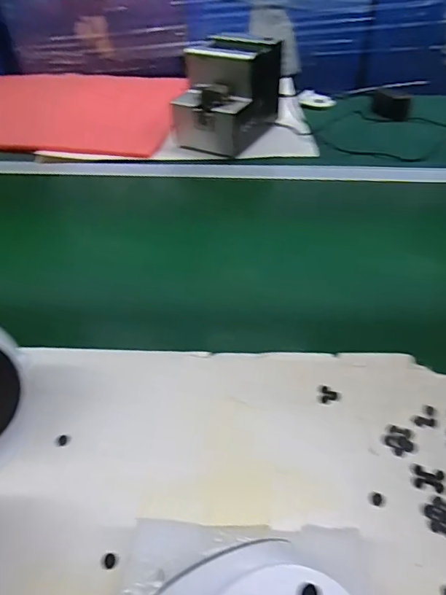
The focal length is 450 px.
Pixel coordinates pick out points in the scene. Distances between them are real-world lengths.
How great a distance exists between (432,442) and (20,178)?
93.2 cm

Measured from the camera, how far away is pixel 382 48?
1019 millimetres

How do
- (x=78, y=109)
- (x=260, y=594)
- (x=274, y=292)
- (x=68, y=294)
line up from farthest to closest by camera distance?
(x=274, y=292), (x=68, y=294), (x=78, y=109), (x=260, y=594)

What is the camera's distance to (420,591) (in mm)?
295

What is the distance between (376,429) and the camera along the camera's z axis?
38.2 cm

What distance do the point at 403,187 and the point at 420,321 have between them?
12.95 inches

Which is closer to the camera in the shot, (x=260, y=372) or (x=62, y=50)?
(x=260, y=372)

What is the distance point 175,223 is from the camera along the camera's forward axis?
3.956ft

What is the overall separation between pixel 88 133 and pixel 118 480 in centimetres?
87.0

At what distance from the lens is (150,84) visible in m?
1.023

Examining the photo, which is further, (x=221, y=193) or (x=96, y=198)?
(x=221, y=193)

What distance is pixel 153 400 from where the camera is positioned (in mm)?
407

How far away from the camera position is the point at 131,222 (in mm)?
1156

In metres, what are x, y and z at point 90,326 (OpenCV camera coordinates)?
(-0.346, 0.075, 1.171)

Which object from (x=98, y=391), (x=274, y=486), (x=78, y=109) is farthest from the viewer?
(x=78, y=109)

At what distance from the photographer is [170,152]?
0.797 meters

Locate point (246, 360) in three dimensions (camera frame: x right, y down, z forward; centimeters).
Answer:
(2.3, 6.0, 43.1)

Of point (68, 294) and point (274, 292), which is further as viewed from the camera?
point (274, 292)

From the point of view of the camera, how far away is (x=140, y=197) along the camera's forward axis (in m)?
1.137

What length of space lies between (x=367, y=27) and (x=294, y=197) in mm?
413

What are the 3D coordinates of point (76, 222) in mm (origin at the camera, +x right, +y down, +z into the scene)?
(-355, -181, 1088)

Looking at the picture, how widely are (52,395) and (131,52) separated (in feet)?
3.041

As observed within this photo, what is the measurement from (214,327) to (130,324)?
23.3 cm
